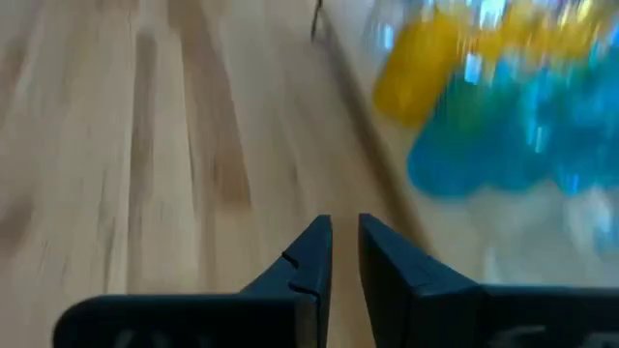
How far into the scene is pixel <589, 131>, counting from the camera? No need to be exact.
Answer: 20 centimetres from the camera.
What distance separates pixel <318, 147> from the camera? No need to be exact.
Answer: The camera is 30 centimetres from pixel <318, 147>.
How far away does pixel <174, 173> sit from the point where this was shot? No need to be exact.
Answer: Somewhere near 25 centimetres.
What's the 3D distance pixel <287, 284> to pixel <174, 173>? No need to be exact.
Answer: Around 22 centimetres.
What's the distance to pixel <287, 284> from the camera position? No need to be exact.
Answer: Around 6 centimetres.
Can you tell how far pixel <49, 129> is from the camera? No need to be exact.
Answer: It's 25 centimetres away.
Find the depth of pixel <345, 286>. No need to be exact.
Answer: 23 centimetres, roughly.
